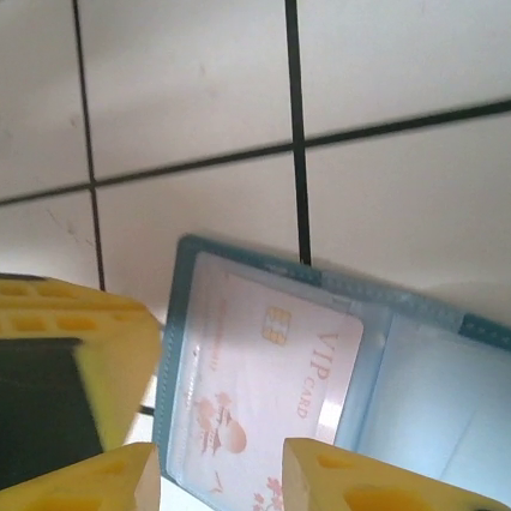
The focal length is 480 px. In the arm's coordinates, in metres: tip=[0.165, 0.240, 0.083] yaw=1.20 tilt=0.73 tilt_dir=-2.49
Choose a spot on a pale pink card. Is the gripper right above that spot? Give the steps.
Pale pink card: at (272, 388)
Spot straight below the gripper: (353, 380)
Offset right in the image: about -0.028 m
Offset up in the image: about -0.007 m
Image right, in the arm's axes = (cos(yaw), sin(yaw)) = (cos(1.20), sin(1.20)) = (0.362, 0.932)
Image up, in the arm's axes = (-sin(yaw), cos(yaw)) = (-0.932, 0.362)
Move = offset right * image right + offset up * image up = -0.028 * (0.362, 0.932) + (-0.007) * (-0.932, 0.362) = (-0.004, -0.029) m
New position = tip + move = (0.165, 0.240) + (-0.004, -0.029) = (0.161, 0.211) m
Length of the move = sqrt((-0.004)^2 + (-0.029)^2) = 0.029 m
Lined up (within 0.02 m)? 0.029 >= 0.02, so no
